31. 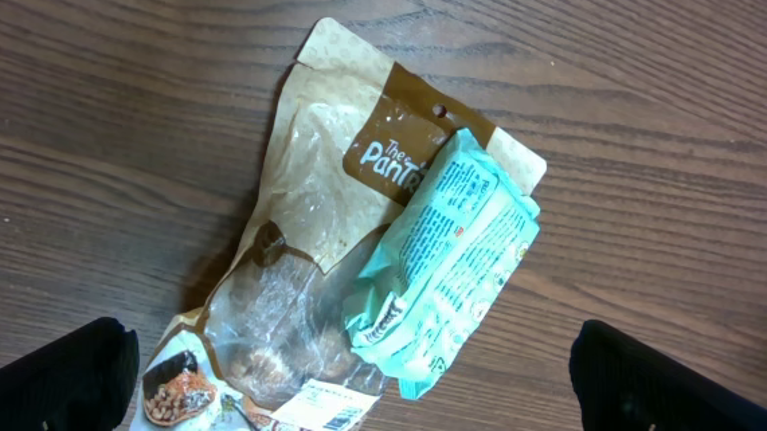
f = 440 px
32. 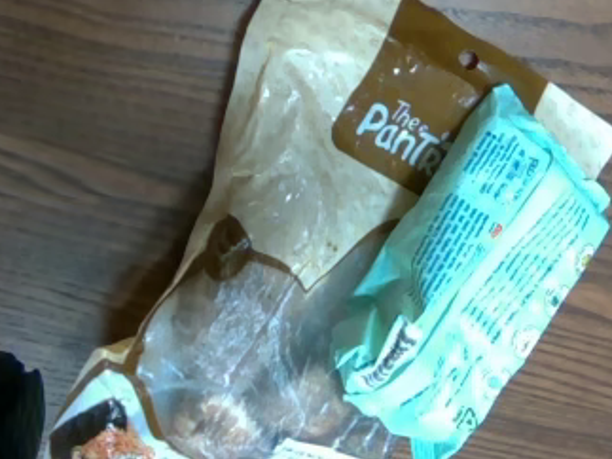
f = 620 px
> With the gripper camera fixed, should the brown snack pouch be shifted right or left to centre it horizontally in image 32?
right
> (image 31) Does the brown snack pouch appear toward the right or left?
left
